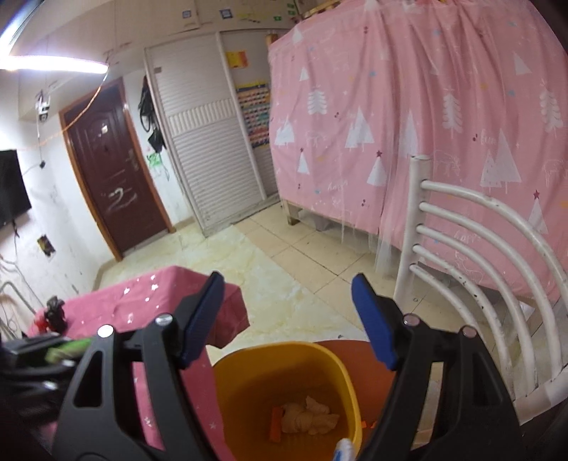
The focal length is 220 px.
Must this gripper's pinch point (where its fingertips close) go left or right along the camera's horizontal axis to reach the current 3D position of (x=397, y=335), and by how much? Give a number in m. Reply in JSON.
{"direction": "right", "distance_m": 0.039}

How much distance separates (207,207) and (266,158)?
0.79m

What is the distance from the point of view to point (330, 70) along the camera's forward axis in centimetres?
99.3

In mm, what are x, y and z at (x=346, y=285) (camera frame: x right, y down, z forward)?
(326, 346, 1163)

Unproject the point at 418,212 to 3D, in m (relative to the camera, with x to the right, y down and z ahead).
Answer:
(0.189, -0.016, 0.277)

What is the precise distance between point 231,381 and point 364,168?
3.414ft

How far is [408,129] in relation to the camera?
772mm

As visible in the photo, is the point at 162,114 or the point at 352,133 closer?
the point at 352,133

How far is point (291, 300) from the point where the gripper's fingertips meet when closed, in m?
1.11

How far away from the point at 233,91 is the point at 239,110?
20.0 centimetres

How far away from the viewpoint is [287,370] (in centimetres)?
31.4

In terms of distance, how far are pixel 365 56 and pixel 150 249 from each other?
2653 millimetres

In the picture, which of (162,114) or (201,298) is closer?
(201,298)

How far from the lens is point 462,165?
666mm

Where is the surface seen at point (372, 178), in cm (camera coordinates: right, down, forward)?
(41.0, -22.3, 99.7)

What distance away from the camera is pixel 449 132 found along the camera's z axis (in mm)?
648

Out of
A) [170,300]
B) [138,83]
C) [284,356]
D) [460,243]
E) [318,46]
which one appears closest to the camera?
[460,243]

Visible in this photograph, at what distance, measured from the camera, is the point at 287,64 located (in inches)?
47.50

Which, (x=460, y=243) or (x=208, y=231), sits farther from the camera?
(x=208, y=231)

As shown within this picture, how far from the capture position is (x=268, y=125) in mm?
2127

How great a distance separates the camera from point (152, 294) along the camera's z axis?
273 mm

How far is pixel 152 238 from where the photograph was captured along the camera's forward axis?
2323 mm

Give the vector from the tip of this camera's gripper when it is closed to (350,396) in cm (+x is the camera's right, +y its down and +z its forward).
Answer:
(7.2, 16.5, 5.8)

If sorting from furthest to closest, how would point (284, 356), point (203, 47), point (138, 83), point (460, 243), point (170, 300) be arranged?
point (138, 83) > point (203, 47) > point (284, 356) > point (170, 300) > point (460, 243)

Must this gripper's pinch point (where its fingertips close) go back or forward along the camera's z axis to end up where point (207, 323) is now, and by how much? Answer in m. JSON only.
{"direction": "back", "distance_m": 0.046}

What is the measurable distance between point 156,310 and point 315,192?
124.8 cm

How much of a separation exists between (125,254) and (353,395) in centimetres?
289.7
